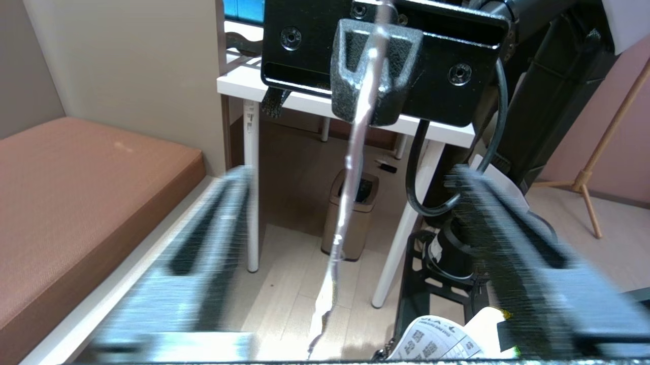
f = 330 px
the spot at (449,77) z-depth = 5.9in
camera-nearest of the spot at (342,300) and the spot at (495,336) = the spot at (495,336)
measured distance the spot at (379,295) to the spot at (449,77) = 42.5in
nearest pick (the spot at (617,166), the spot at (379,295)) = the spot at (379,295)
lens-to-spot at (608,269) distance = 58.3in
